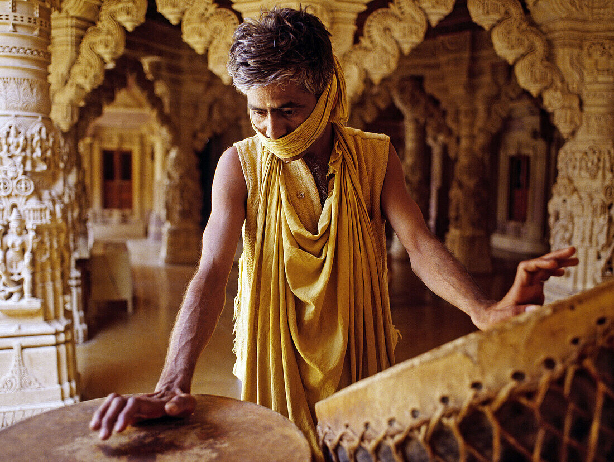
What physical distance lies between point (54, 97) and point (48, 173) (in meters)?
2.19

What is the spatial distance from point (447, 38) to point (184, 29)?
5792 millimetres

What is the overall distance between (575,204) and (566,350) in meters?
4.78

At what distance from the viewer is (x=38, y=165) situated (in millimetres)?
3291

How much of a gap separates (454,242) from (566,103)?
16.5 feet

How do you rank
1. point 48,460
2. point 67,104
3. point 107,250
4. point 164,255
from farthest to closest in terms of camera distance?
point 164,255
point 107,250
point 67,104
point 48,460

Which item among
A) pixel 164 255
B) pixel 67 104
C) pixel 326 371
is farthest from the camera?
pixel 164 255

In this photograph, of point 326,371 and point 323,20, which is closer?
point 326,371

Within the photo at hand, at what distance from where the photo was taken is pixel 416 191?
37.5 feet

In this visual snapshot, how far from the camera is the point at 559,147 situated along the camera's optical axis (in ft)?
36.9

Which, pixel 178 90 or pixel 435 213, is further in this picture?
pixel 435 213

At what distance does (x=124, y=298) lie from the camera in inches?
262

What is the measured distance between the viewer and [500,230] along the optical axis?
45.0 ft

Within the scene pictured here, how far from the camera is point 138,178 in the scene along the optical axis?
50.1 feet

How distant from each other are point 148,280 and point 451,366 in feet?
27.8

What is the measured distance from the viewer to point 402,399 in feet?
2.64

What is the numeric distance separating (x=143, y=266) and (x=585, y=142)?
7.99m

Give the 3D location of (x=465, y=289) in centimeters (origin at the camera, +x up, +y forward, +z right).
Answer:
(-15, 134, 41)

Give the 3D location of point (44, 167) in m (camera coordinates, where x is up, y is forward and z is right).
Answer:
(0.41, 3.31, -1.69)

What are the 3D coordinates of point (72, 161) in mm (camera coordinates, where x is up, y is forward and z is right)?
(770, 5688, -2600)

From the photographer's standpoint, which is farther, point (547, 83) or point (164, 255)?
point (164, 255)

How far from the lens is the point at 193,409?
104 centimetres

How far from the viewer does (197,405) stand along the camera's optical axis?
111cm
